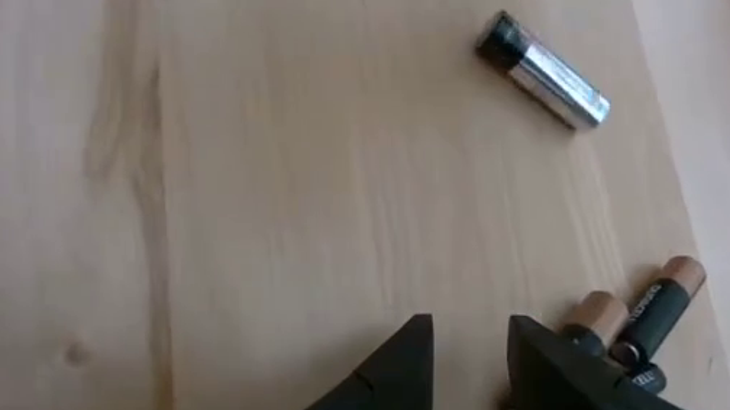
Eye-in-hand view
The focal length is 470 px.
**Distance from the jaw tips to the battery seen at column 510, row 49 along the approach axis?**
About 6.4 centimeters.

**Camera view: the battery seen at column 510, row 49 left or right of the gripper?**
Easy: right.

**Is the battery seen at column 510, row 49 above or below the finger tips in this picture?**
The battery seen at column 510, row 49 appears above the finger tips in the picture.

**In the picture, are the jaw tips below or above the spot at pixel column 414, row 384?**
The jaw tips appear above the spot at pixel column 414, row 384 in the picture.

